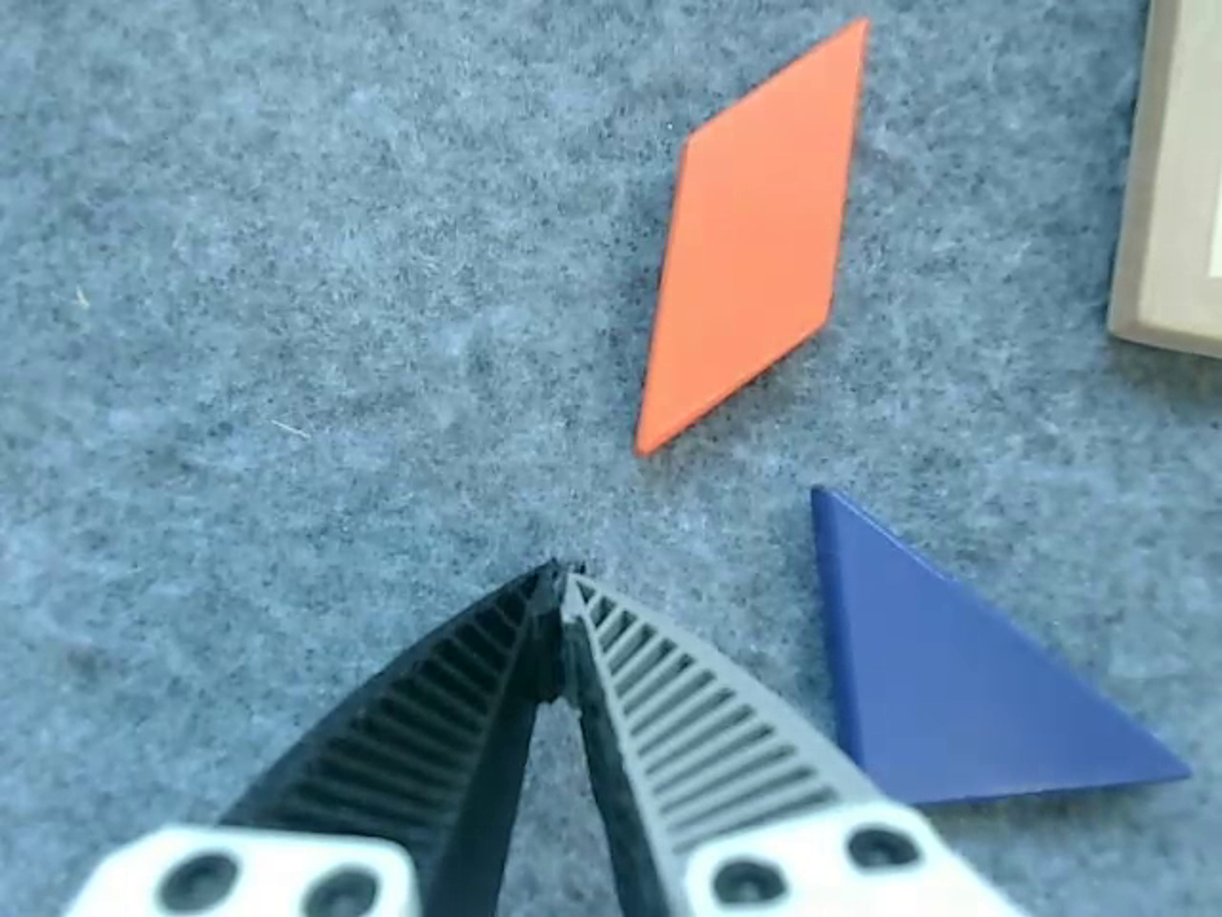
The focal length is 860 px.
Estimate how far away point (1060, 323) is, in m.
0.13
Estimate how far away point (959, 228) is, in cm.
13.5
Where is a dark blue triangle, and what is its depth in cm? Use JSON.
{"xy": [957, 707], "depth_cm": 12.0}
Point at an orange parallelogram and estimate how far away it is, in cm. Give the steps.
Location: (753, 243)
Edge pixels: (670, 223), (836, 250)
Size in pixels = √((836 - 670)² + (250 - 223)²) = 168 px
True size ≈ 2.4 cm
Distance = focal length · true size / size in pixels = 860 · 2.4 / 168 = 12.3 cm
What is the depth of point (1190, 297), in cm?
12.4
